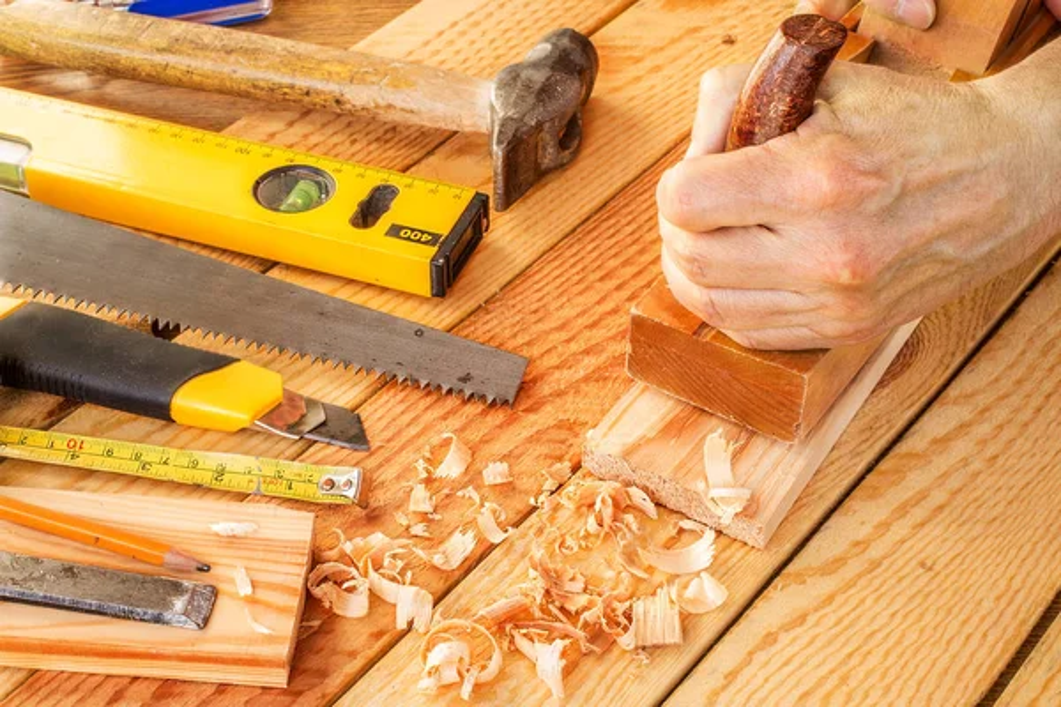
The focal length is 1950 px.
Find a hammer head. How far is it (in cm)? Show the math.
Pixel: (540, 112)
Endpoints: (497, 209), (573, 30)
Span in pixels = √((573 − 497)² + (209 − 30)²) = 194 px
True span ≈ 8.6 cm
Depth = focal length × true span / span in pixels = 1950 × 8.6 / 194 = 86.4 cm
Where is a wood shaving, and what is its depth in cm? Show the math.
Pixel: (722, 479)
Endpoints: (713, 433), (731, 522)
Span in pixels = √((731 − 713)² + (522 − 433)²) = 91 px
True span ≈ 3.4 cm
Depth = focal length × true span / span in pixels = 1950 × 3.4 / 91 = 72.9 cm
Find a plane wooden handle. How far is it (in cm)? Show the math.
Pixel: (786, 80)
Endpoints: (738, 149), (826, 20)
Span in pixels = √((826 − 738)² + (149 − 20)²) = 156 px
True span ≈ 5.4 cm
Depth = focal length × true span / span in pixels = 1950 × 5.4 / 156 = 67.5 cm
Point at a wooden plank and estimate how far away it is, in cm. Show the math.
Pixel: (759, 460)
Endpoints: (593, 471), (865, 400)
Span in pixels = √((865 − 593)² + (471 − 400)²) = 281 px
True span ≈ 10.8 cm
Depth = focal length × true span / span in pixels = 1950 × 10.8 / 281 = 74.9 cm
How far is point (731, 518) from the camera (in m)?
0.729
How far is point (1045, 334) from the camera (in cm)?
81.1
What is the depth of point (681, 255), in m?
0.705
